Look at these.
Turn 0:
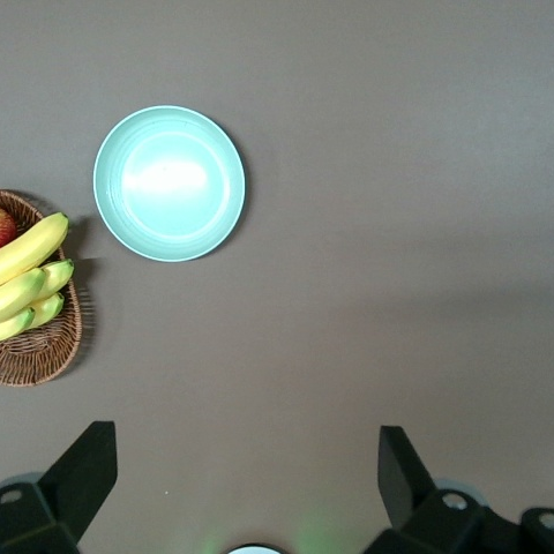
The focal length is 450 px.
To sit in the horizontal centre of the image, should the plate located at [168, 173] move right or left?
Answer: Right
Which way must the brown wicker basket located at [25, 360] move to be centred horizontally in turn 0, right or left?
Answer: Right
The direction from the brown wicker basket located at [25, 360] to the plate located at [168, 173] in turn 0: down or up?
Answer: Up
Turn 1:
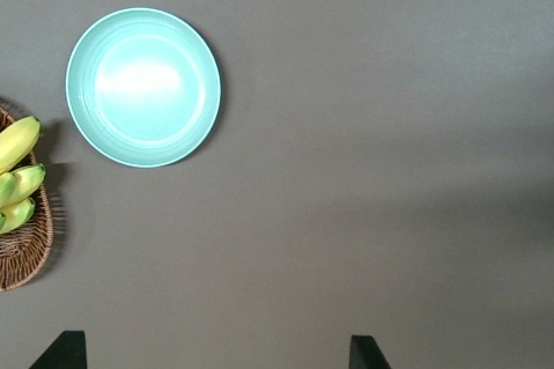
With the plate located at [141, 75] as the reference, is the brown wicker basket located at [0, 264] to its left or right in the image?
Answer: Left
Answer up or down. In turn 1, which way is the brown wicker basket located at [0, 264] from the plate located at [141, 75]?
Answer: Down
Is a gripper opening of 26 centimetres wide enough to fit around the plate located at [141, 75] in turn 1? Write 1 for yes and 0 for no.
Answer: 1
